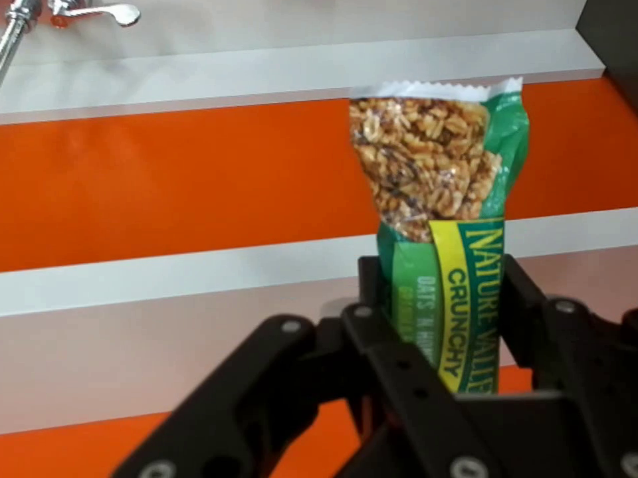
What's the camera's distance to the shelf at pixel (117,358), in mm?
305 mm
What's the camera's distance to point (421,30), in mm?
714 mm
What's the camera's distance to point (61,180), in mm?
590 mm
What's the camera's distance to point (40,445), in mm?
406 mm
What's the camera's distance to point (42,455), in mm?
403 mm
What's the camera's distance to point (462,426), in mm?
77 mm
